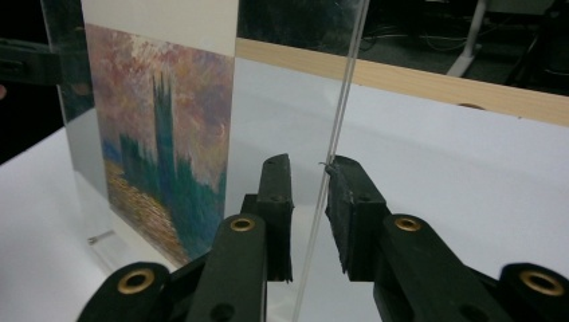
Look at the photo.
Q: which one closer to camera, the point at <412, 121> or the point at <529, 156>?
A: The point at <529, 156>
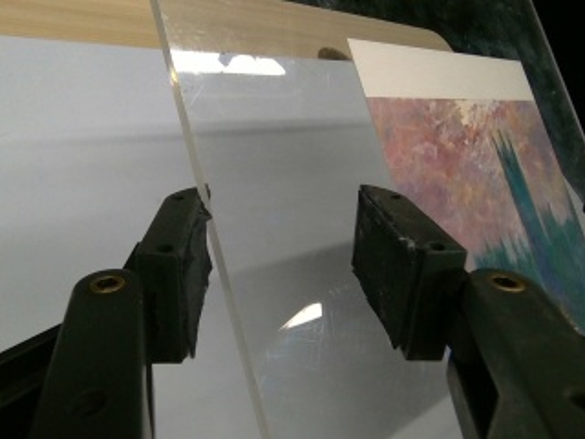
Q: which one closer to camera, the point at <470, 187> or the point at <81, 315>?
A: The point at <81, 315>
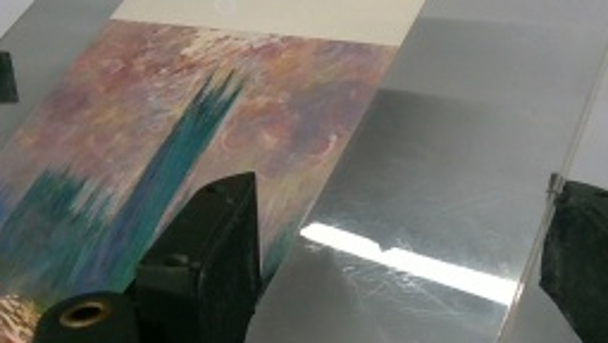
Q: which one closer to camera, the point at <480, 182> or the point at <215, 234>?
A: The point at <215, 234>
